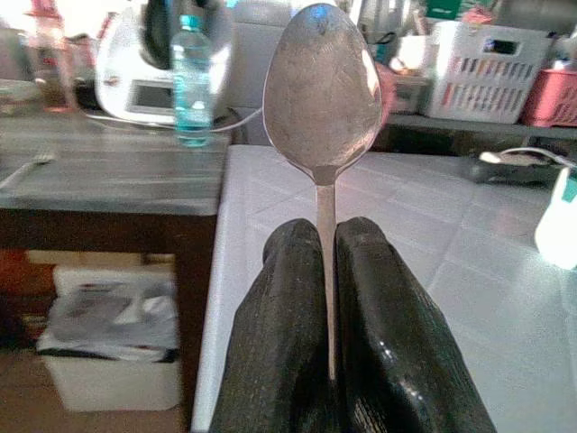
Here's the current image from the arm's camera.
Where in the image can you see a shiny metal spoon?

[321, 86]

I need the actual distance from the spot at pixel [429, 87] to the spot at pixel [309, 94], not the on-screen one.

Somewhere around 75.6 centimeters.

Which of the spot at pixel [159, 50] and the spot at pixel [322, 129] is at the greater distance from the camera?

My answer is the spot at pixel [159, 50].

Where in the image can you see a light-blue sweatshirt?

I can't tell, because I don't see any light-blue sweatshirt.

